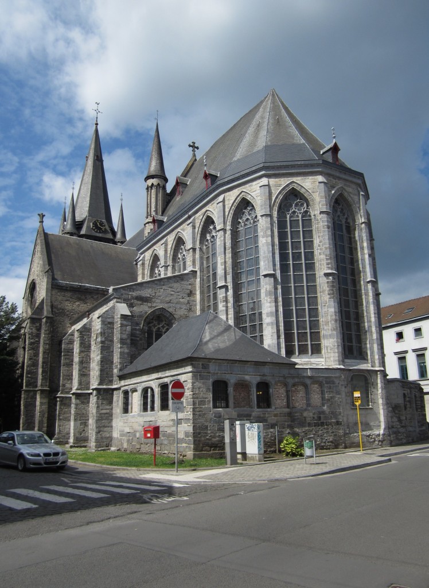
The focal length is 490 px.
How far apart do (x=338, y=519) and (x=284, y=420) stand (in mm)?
10989

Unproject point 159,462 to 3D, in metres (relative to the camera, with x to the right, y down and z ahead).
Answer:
(-1.62, 4.92, 14.31)

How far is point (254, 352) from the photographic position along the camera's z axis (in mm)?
17578

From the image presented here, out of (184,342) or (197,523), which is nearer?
(197,523)

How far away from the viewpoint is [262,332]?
21734 millimetres

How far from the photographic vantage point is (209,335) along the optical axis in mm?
17578

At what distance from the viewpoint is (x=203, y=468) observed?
42.9 feet

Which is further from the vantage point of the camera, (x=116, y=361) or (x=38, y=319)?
(x=38, y=319)

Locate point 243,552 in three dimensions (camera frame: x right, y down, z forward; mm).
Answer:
(293, 2611, 4961)

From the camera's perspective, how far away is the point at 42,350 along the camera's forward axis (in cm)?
2736

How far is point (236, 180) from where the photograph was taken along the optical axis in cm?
2355

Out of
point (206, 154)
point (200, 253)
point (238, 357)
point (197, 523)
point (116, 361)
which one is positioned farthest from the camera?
point (206, 154)

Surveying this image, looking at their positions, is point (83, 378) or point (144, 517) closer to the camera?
point (144, 517)

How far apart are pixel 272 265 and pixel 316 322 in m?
3.17

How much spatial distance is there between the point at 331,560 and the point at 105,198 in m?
46.1

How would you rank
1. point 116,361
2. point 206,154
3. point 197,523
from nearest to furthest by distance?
point 197,523, point 116,361, point 206,154

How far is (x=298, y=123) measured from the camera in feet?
87.2

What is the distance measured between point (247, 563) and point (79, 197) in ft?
152

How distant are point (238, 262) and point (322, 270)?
13.3 ft

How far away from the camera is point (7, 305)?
31.7 metres

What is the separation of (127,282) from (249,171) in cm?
1408

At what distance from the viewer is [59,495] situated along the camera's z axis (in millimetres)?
8977

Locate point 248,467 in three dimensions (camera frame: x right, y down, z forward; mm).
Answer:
(936, 4741, 13430)
